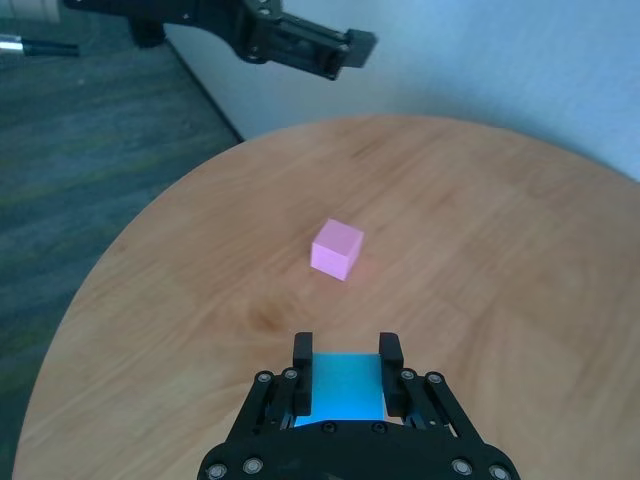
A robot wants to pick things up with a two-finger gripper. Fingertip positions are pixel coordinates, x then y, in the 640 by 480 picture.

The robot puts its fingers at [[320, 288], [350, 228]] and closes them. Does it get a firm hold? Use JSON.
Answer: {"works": true}

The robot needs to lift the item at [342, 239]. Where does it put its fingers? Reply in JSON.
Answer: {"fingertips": [[306, 243], [365, 269]]}

